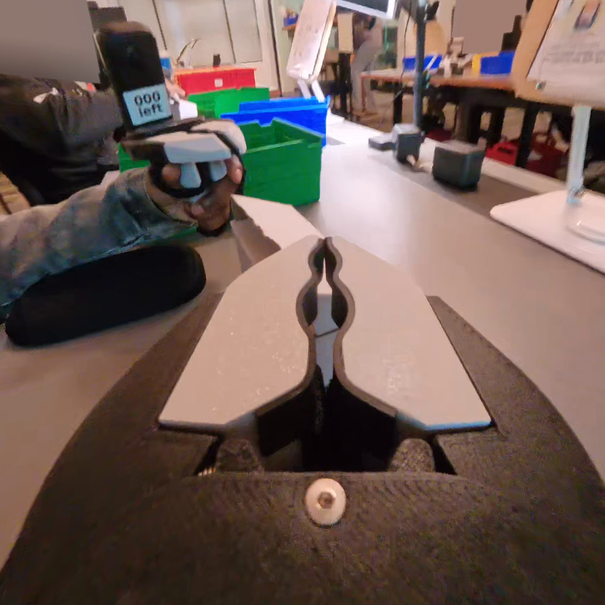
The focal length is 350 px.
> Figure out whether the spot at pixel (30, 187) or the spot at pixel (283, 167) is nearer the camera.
the spot at pixel (283, 167)
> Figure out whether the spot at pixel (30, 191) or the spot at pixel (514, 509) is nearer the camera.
the spot at pixel (514, 509)
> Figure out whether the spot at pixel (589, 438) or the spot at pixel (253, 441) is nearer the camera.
the spot at pixel (253, 441)
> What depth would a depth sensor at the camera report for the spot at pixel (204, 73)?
1763 mm
